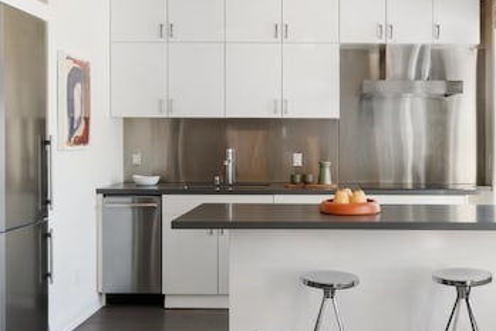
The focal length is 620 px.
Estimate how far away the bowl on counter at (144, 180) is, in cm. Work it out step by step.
Edges: (132, 178), (160, 179)
Actual size ~ 23.4 cm
Apparent size = sqrt((160 - 132)**2 + (179 - 178)**2) = 28 px
Depth = focal length * actual size / apparent size = 620 * 23.4 / 28 = 518.1 cm
